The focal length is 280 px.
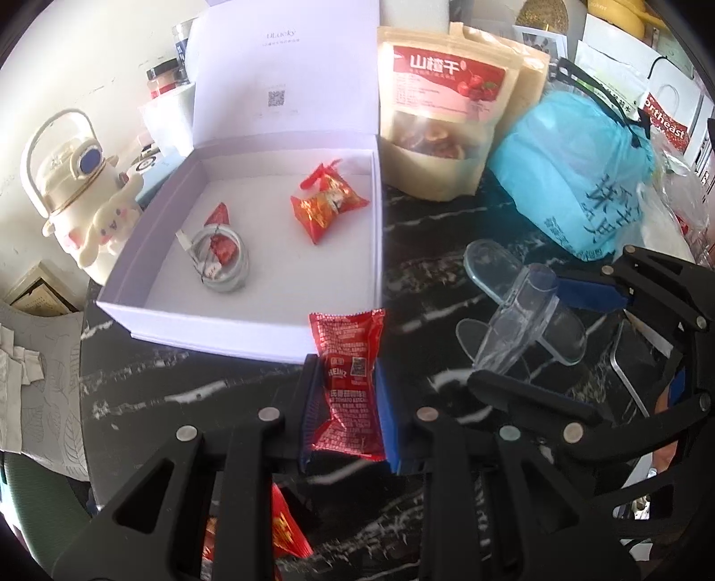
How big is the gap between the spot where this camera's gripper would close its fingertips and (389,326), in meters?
0.075

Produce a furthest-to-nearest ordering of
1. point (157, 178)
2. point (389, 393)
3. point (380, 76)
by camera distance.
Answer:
point (157, 178) → point (380, 76) → point (389, 393)

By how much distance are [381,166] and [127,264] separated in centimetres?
27.0

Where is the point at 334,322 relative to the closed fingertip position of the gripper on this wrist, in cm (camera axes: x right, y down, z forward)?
(-0.6, -1.9, -0.5)

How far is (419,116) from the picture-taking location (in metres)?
0.212

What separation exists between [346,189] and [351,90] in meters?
0.116

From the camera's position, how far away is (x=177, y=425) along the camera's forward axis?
0.508 ft

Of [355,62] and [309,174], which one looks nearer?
[355,62]

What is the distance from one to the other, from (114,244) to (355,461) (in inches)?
10.09

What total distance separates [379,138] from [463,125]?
3.46 inches

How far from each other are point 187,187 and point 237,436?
0.953 ft

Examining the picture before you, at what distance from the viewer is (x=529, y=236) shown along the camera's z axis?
9.89 inches

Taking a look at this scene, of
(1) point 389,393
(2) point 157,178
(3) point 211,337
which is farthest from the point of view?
(2) point 157,178

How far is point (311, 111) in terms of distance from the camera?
0.791 feet

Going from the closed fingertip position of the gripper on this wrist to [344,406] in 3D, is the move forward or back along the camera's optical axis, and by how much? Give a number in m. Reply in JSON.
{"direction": "back", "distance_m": 0.027}

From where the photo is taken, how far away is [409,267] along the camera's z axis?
0.228 meters

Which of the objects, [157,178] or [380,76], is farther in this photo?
[157,178]

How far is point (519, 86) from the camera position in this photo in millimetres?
204

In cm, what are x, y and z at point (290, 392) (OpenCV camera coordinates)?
(-2.0, 3.6, 8.7)

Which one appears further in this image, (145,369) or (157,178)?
(157,178)

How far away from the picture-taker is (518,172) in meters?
0.251

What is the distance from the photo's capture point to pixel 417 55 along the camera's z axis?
0.169m

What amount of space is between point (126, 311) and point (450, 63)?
1.061 feet

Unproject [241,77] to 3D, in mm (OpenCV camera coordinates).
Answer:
(-119, -233, 221)

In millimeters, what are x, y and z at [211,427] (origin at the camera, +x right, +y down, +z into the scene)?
(-96, 98, 157)

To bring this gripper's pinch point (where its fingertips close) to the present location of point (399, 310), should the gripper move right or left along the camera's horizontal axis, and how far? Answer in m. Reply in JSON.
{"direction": "right", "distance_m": 0.039}

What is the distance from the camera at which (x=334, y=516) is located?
0.418 feet
